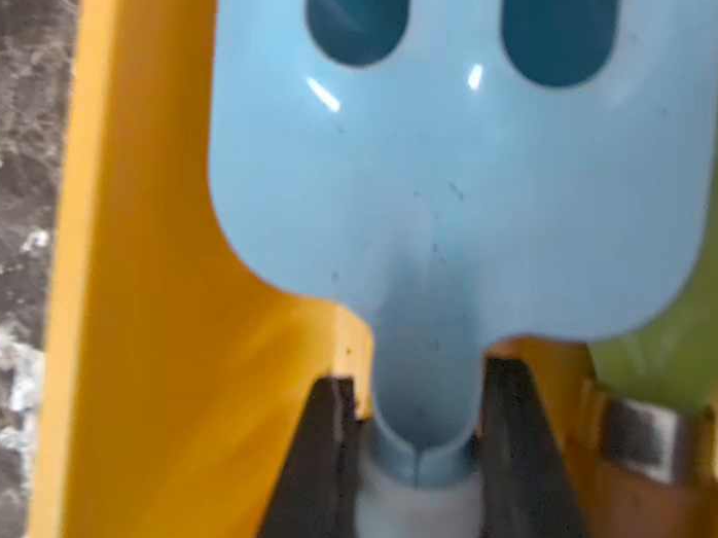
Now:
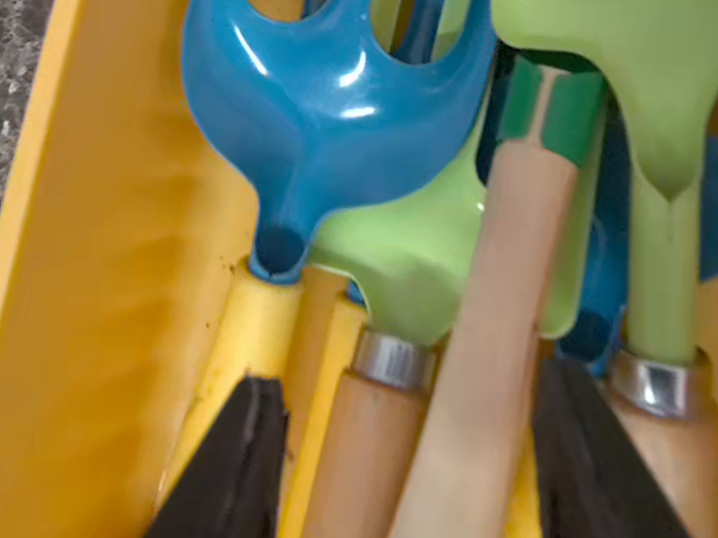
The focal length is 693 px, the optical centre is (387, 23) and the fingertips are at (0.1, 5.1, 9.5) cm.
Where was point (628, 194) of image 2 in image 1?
out of view
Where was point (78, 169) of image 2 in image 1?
[159, 190]
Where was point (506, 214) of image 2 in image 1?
out of view
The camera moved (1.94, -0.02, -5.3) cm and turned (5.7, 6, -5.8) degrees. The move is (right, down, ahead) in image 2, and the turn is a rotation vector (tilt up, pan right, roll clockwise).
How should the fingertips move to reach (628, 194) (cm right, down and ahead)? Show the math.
In image 1: out of view, so can't triangulate
Depth by eye ≈ 15.0 cm
Right of the camera ≈ 5.2 cm
Down from the camera ≈ 3.5 cm
From the fingertips = (right, down, depth) − fingertips = (5.2, 3.5, 15.0) − (0.1, 5.1, 9.5) = (5.1, -1.6, 5.5) cm
Would the fingertips close on that exact spot? no
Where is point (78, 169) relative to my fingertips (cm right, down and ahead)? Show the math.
In image 1: (159, 190)
Lens distortion: small
Without the rotation = (159, 190) rotated by (-5.7, -6, 5.8) degrees = (47, 244)
Shift in y = 244 − 169 = 75 px
Pixels from centre = 244 − 23 = 221 px
Depth = (focal length × move down − pixels from centre × move ahead) / shift = (693 × (-0.02) − 221 × (-5.3)) / 75 = (-13.86 − (-1171.3)) / 75 = 1157.44 / 75 = 15.4 cm
Right of the camera ≈ -6.9 cm
Down from the camera ≈ 3.0 cm
From the fingertips = (right, down, depth) − fingertips = (-6.9, 3.0, 15.4) − (0.1, 5.1, 9.5) = (-7.0, -2.1, 5.9) cm
Would the fingertips close on that exact spot? no
